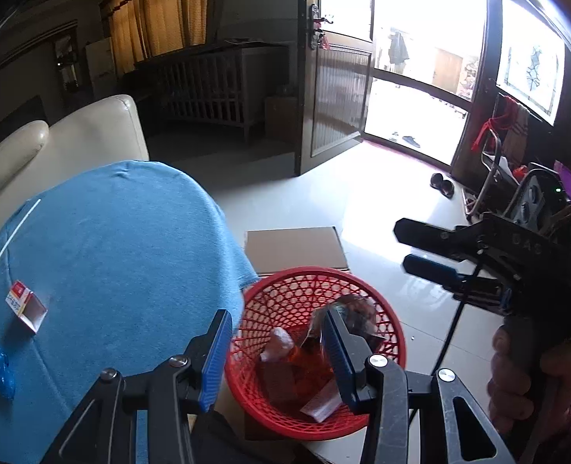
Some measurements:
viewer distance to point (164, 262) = 0.31 metres.
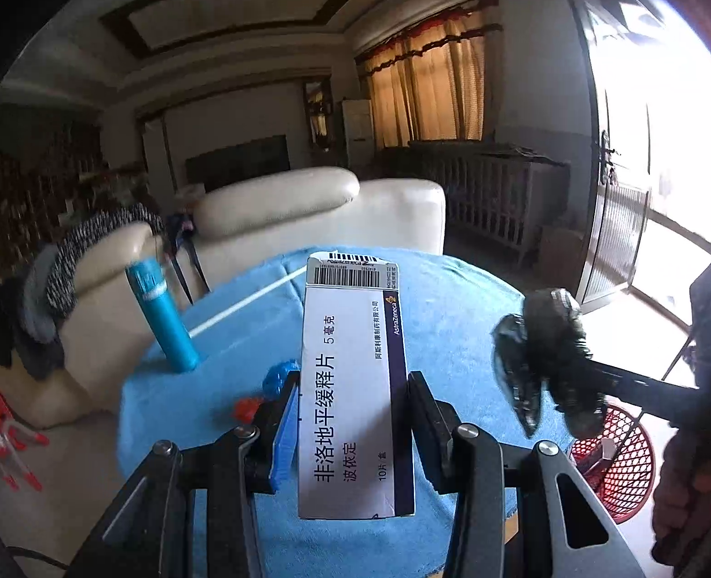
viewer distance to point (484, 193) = 2.03 metres.
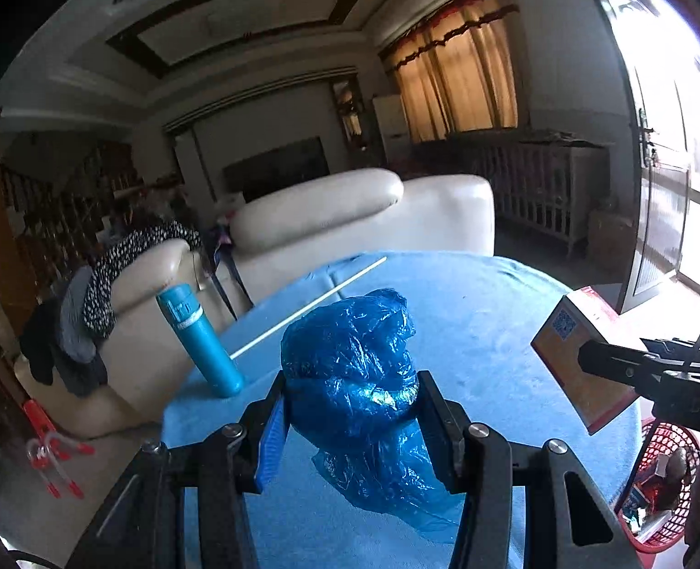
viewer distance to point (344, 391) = 0.10 metres.
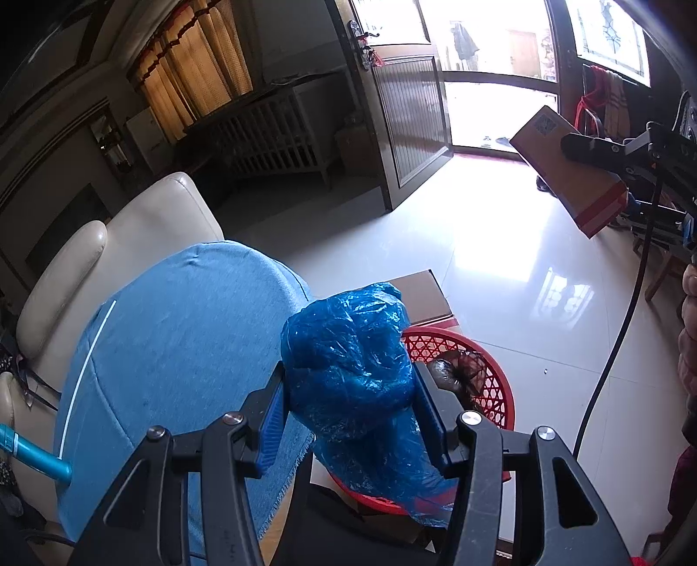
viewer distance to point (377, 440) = 0.11 metres.
